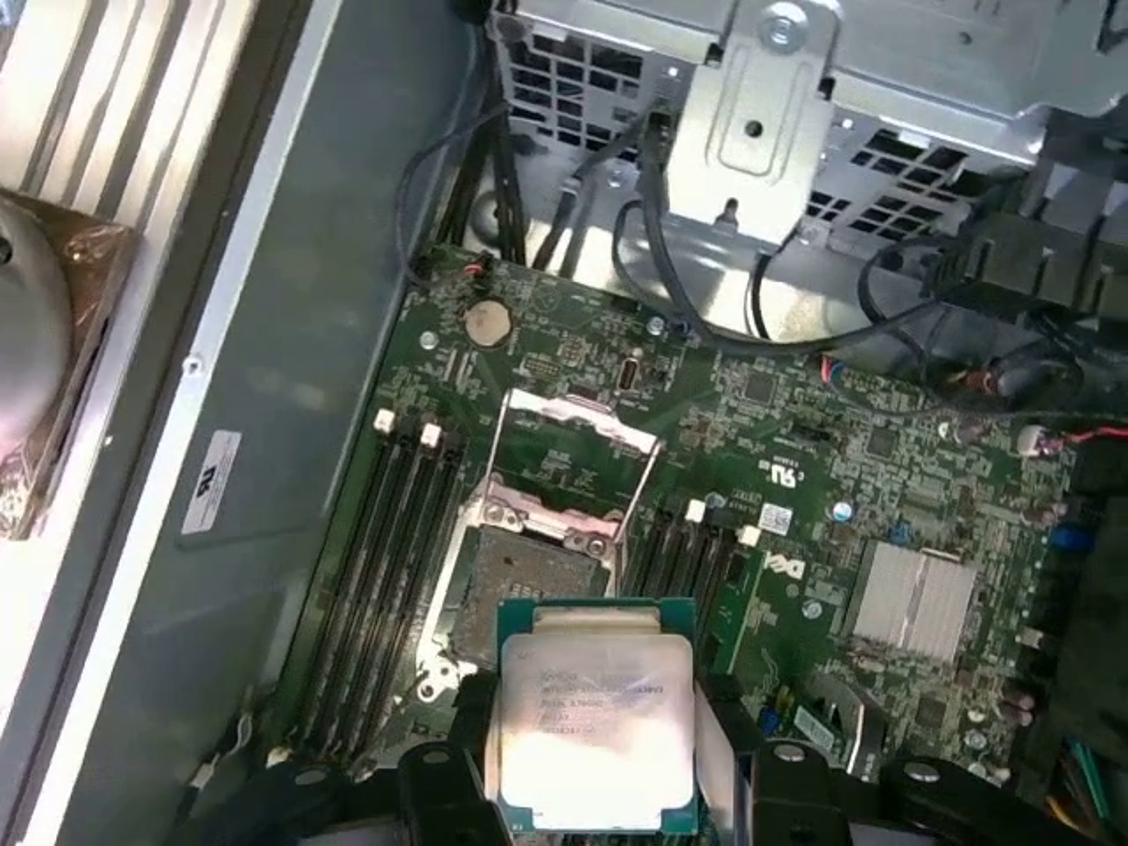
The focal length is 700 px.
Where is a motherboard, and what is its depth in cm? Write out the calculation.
Location: (855, 550)
Edge pixels: (342, 487), (1028, 696)
Apparent size = √((1028 − 342)² + (696 − 487)²) = 717 px
Physical size ≈ 30.8 cm
Depth = focal length × physical size ÷ apparent size = 700 × 30.8 ÷ 717 = 30.1 cm
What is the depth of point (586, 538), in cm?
30.0
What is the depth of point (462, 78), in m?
0.309
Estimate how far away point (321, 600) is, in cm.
30.3
